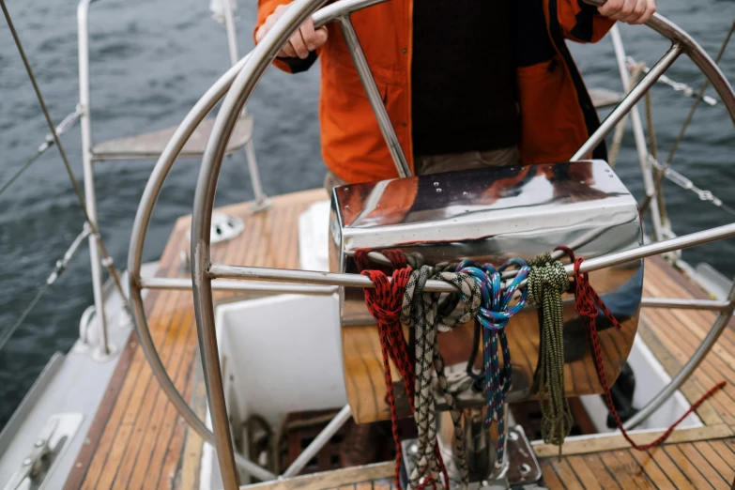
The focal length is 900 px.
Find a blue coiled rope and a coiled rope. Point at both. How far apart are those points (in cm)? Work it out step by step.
Blue coiled rope: at (497, 334), depth ≈ 150.1 cm
Coiled rope: at (390, 335), depth ≈ 148.4 cm
Gap in the image plane ≈ 17.7 cm
Depth gap = 150.1 - 148.4 = 1.7 cm
Straight-line distance = √(gap in the image plane² + depth gap²) = √(17.7² + 1.7²) = 17.8 cm
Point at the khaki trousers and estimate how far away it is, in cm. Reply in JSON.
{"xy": [448, 163], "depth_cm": 193.0}
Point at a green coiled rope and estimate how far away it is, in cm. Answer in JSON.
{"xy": [550, 347], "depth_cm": 150.6}
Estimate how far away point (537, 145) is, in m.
1.96
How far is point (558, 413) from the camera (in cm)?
158.5
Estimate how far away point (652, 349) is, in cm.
238.0
